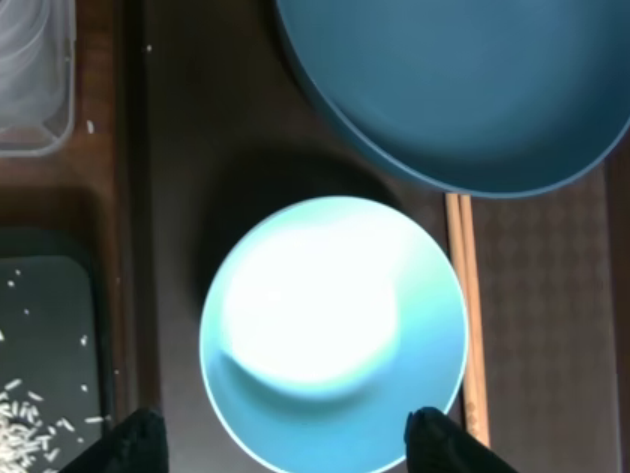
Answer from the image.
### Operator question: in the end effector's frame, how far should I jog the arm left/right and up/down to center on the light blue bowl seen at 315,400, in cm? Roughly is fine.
2cm to the right, 10cm down.

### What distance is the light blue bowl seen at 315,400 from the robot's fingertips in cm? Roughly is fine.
15cm.

